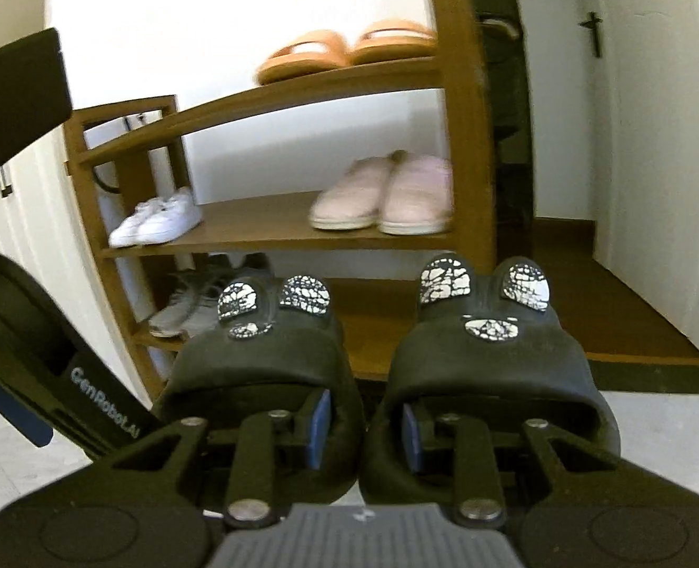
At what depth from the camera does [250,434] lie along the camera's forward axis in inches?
3.09

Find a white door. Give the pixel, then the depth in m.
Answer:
[688, 158], 0.735 m

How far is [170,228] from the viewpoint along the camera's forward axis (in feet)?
2.030

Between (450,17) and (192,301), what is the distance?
2.107ft

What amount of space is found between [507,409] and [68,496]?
10.8 centimetres

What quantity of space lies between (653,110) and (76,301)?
1781mm

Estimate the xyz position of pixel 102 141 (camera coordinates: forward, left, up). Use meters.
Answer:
(0.659, 0.510, 0.296)

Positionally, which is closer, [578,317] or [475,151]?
[475,151]

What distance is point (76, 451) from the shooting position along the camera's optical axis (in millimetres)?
787

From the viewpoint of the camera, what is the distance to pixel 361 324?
2.146ft

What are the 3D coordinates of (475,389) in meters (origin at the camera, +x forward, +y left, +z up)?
(0.102, -0.035, -0.029)

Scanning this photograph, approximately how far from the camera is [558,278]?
1294 millimetres

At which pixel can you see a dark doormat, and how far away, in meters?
(659, 378), 0.734 meters

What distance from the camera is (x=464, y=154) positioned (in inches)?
14.43

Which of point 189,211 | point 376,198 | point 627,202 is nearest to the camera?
point 376,198

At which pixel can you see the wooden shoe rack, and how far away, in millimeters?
(465, 158), 368 millimeters

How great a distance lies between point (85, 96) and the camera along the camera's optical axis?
26.33 inches

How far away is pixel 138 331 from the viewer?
30.13 inches

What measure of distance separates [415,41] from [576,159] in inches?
60.32
